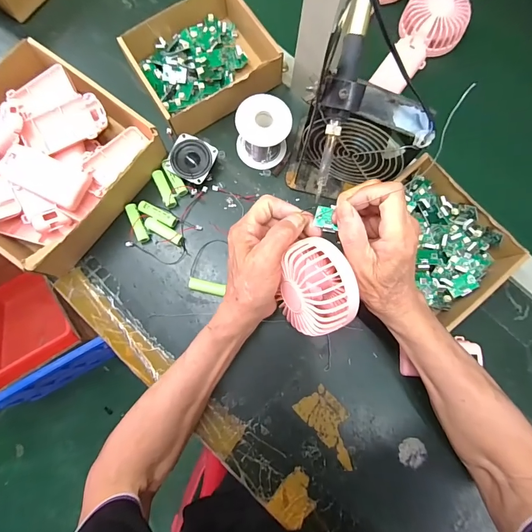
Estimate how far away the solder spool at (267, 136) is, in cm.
42.8
